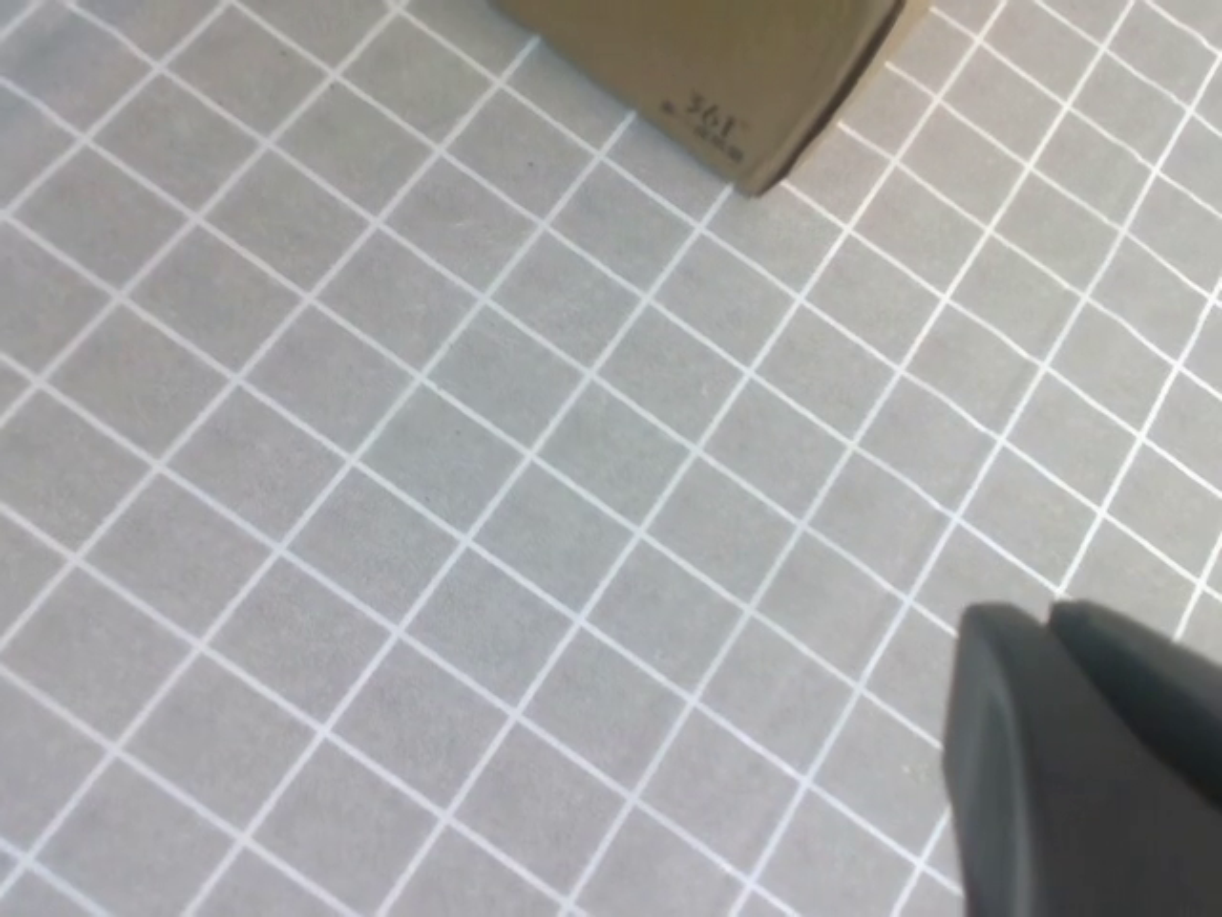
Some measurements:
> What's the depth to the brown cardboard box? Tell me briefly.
Somewhere near 40.3 cm.
